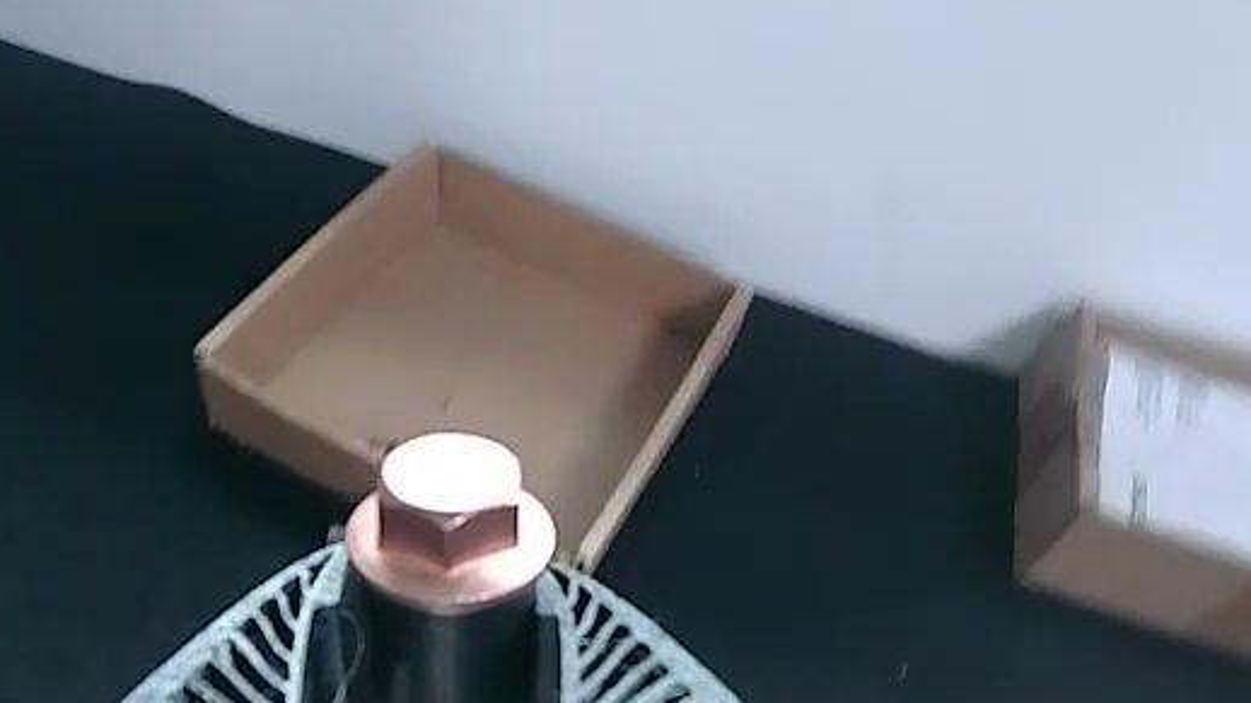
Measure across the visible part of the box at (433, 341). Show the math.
Real size ≈ 16.4 cm
Endpoints: (277, 269), (665, 448)
Size in the image = √((665 - 277)² + (448 - 269)²) = 427 px
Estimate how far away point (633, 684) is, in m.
0.106
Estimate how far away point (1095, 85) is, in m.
0.400
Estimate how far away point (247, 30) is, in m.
0.497
